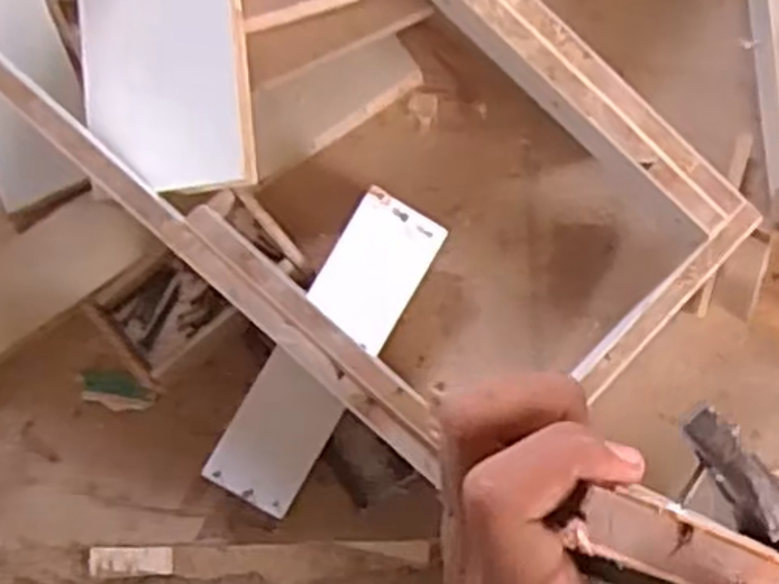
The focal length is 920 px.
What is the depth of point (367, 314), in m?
0.659
